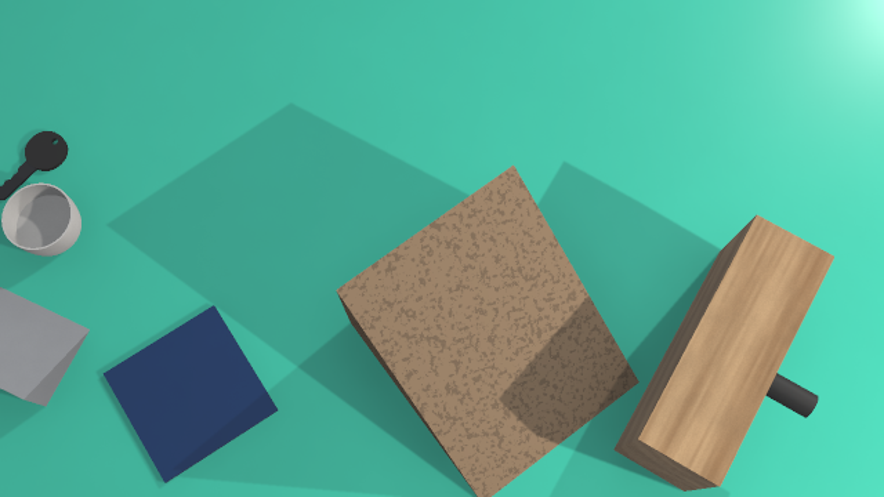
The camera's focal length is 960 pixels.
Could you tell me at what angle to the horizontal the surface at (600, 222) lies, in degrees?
roughly 0°
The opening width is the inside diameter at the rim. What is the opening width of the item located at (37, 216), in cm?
roughly 3.8cm
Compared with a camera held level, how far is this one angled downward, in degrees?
roughly 74°
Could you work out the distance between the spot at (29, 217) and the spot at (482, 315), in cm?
roughly 27.7cm
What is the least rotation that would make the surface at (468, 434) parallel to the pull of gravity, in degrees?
roughly 58°
